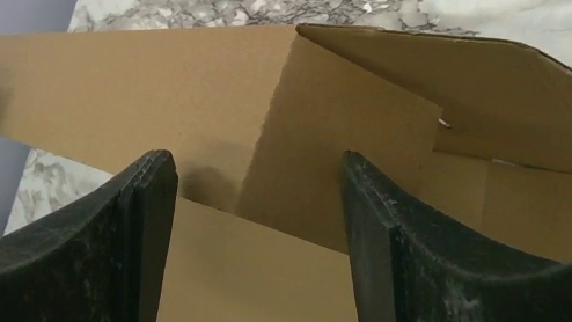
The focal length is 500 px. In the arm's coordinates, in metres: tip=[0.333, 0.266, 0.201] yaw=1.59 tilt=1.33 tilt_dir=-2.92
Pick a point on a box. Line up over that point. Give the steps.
Box: pixel (484, 163)
Where the gripper would land: (256, 161)
Offset right in the image ≈ 0.014 m
Offset up in the image ≈ 0.034 m
Image right, in the arm's axes = (cos(yaw), sin(yaw)) = (cos(1.59), sin(1.59)) = (-0.019, 1.000)
Image up, in the arm's axes = (-sin(yaw), cos(yaw)) = (-1.000, -0.019)
Move = offset right × image right + offset up × image up = 0.014 × (-0.019, 1.000) + 0.034 × (-1.000, -0.019) = (-0.034, 0.013) m
Target = tip + move = (0.333, 0.266) + (-0.034, 0.013) = (0.299, 0.279) m
Distance to move = √((-0.034)² + 0.013²) = 0.036 m
Lined up before the move (within 0.02 m)? 0.036 ≥ 0.02, so no
